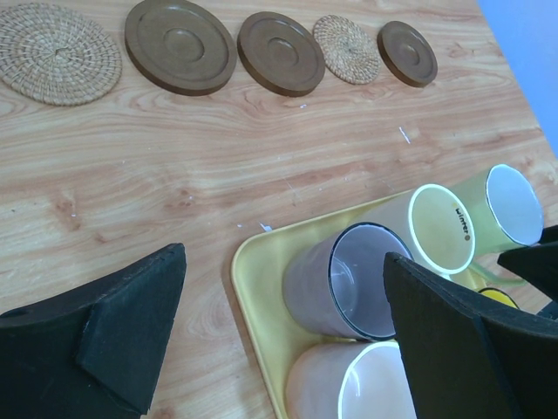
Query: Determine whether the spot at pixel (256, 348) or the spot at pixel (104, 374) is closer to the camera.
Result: spot at pixel (104, 374)
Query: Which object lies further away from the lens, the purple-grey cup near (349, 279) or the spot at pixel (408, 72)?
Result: spot at pixel (408, 72)
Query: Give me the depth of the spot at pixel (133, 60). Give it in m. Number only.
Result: 0.316
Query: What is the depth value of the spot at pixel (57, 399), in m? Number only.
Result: 0.070
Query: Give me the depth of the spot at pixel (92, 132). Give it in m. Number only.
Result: 0.285
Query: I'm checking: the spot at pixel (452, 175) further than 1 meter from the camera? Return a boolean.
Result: false
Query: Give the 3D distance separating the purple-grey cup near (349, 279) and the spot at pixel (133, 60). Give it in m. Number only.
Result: 0.289
